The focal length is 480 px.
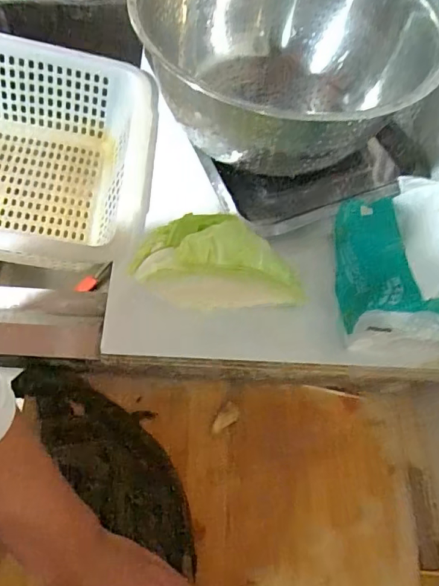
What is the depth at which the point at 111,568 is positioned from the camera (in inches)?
13.51

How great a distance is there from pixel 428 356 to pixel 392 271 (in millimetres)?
81

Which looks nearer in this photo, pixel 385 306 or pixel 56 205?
pixel 385 306

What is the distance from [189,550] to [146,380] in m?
0.15

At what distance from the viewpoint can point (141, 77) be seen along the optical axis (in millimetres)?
544

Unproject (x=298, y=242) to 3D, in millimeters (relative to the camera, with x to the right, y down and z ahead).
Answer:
(72, -45, 444)

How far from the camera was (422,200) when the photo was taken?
0.38 metres

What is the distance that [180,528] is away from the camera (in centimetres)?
41.0

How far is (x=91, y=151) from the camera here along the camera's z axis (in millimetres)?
592

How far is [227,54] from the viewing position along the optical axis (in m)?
0.54

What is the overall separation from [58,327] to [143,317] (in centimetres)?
8.8

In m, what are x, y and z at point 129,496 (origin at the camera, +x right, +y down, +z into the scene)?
(-0.079, 0.180, 0.417)

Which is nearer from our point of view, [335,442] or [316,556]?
[316,556]

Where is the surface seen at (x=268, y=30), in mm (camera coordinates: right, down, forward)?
(51, -274, 511)

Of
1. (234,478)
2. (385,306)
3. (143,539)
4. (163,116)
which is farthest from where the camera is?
(163,116)

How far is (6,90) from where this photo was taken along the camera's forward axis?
21.39 inches

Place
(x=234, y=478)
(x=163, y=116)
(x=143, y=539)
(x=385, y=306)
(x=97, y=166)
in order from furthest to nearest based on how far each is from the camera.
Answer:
(x=97, y=166) → (x=163, y=116) → (x=234, y=478) → (x=143, y=539) → (x=385, y=306)

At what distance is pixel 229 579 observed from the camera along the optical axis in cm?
40.9

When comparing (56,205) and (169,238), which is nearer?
(169,238)

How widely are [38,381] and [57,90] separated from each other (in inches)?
13.18

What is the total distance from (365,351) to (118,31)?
60.9cm

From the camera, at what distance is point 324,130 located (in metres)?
0.38

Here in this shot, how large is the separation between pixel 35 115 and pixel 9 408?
405 mm
